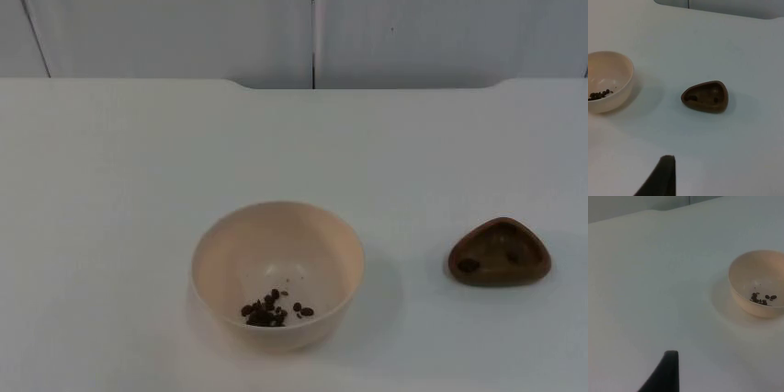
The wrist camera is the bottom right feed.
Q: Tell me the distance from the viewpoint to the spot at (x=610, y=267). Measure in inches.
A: 22.9 inches.
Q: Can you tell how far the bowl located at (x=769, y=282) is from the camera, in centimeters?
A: 52.9 centimeters.
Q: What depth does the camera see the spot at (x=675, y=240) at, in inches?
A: 25.4 inches.
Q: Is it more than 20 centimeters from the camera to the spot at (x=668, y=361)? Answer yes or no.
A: No.
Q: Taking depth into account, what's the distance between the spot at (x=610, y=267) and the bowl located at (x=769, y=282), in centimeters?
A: 35.5 centimeters.
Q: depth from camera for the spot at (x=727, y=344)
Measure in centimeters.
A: 44.4 centimeters.
